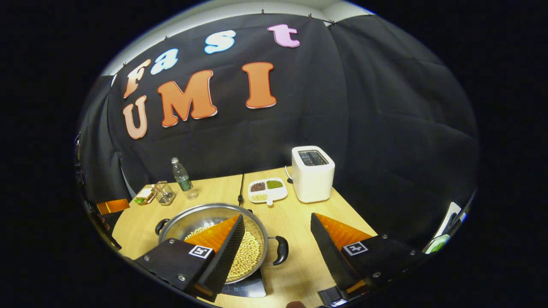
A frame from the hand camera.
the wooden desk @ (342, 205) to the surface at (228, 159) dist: 65cm
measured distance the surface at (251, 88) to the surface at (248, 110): 14cm
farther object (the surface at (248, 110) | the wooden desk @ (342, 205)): the surface at (248, 110)
